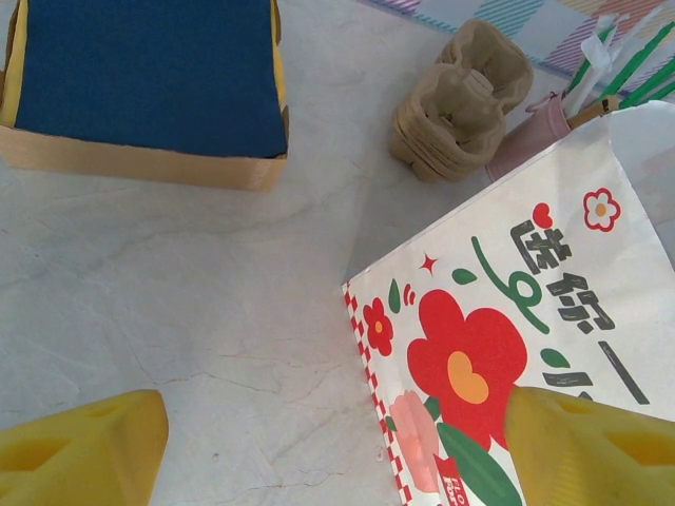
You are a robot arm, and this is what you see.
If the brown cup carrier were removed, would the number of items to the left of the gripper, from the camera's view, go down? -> no
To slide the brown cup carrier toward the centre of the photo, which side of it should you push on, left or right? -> right
